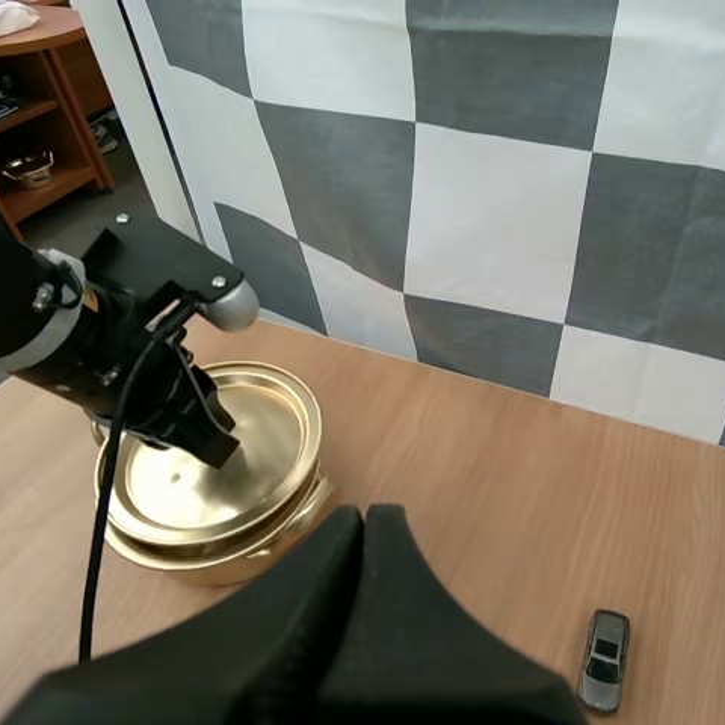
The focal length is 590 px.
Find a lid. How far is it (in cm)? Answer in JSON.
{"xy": [172, 499], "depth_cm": 42.4}
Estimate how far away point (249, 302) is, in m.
0.33
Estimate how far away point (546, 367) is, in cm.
56.6
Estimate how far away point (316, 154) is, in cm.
55.3
